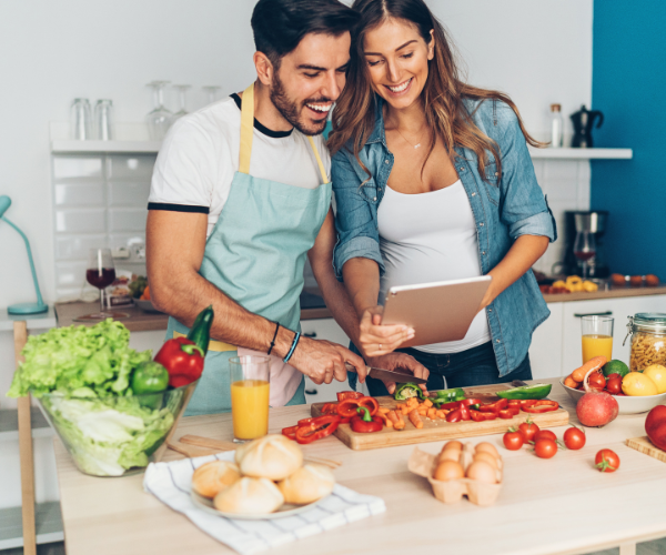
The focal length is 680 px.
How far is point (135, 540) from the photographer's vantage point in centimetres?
88

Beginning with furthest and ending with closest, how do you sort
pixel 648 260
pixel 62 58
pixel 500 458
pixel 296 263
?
1. pixel 648 260
2. pixel 62 58
3. pixel 296 263
4. pixel 500 458

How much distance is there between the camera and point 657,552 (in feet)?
8.46

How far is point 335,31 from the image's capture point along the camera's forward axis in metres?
1.54

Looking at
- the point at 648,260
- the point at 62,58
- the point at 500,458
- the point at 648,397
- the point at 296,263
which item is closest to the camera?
the point at 500,458

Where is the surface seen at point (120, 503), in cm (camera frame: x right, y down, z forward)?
(-31, 33, 99)

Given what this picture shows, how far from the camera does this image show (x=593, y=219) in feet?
11.4

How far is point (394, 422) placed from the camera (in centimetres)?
127

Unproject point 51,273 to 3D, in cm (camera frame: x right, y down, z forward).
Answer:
(-119, -2, 288)

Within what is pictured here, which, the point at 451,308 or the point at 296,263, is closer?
the point at 451,308

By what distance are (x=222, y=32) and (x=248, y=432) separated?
2.27 meters

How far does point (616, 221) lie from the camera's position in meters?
3.58

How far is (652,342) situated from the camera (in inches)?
59.2

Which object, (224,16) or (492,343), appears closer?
(492,343)

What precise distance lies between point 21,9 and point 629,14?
281 cm

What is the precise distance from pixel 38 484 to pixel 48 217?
1.10 meters

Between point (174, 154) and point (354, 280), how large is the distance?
55 centimetres

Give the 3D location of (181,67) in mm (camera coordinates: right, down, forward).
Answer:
(-656, -911, 2963)

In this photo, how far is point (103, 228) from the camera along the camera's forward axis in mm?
2932

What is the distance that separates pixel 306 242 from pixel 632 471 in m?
0.93

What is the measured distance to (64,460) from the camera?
45.6 inches

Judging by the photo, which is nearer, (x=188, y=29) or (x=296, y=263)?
(x=296, y=263)

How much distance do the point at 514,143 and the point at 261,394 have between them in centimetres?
99
